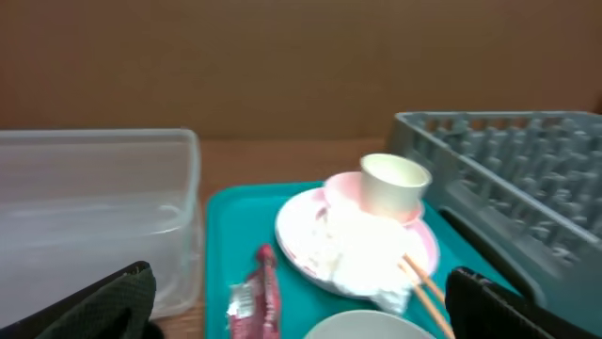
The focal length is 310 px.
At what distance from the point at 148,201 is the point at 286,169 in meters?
0.220

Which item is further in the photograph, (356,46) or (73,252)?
(356,46)

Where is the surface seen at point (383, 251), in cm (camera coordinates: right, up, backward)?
(7.9, -7.9, -29.8)

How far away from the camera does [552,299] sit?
0.944 feet

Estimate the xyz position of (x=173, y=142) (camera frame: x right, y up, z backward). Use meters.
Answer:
(-0.154, 0.034, -0.363)

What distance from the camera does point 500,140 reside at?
0.601 meters

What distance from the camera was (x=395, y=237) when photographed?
31.6 centimetres

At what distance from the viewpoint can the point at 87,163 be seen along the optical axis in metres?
0.353

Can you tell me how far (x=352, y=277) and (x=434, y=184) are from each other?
9.13 inches

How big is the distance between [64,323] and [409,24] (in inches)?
26.02

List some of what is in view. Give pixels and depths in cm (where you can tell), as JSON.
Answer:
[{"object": "wrapper", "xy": [259, 297], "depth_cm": 27.0}, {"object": "rack", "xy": [509, 179]}, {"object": "tub", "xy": [94, 217], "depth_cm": 36.9}]

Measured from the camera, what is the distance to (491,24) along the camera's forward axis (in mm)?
623

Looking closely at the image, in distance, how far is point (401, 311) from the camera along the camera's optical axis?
0.873 ft

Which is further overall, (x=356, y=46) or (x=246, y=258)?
(x=356, y=46)

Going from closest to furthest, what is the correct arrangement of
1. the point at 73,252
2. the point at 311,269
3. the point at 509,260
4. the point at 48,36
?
1. the point at 73,252
2. the point at 311,269
3. the point at 509,260
4. the point at 48,36

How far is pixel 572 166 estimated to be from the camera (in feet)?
1.924

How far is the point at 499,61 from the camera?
0.670m

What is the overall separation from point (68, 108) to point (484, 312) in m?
0.654
